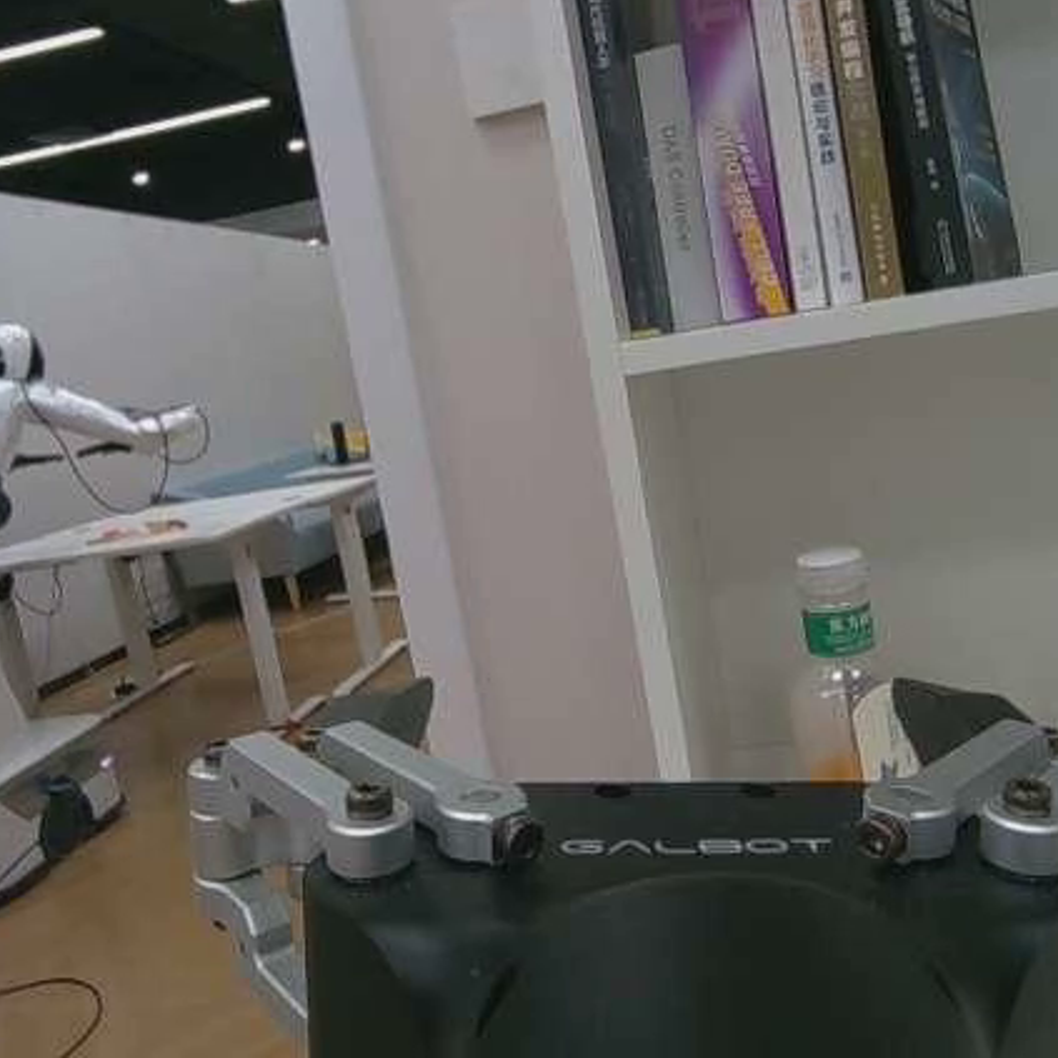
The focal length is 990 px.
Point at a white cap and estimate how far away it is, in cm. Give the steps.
Position in the image: (836, 571)
Endpoints: (799, 572), (869, 572)
Span in pixels = 869 - 799 = 70 px
Actual span ≈ 4.1 cm
Depth = focal length * actual span / span in pixels = 990 * 4.1 / 70 = 58.0 cm
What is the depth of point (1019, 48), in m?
0.70
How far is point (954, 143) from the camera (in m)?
0.56
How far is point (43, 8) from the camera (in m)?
5.82
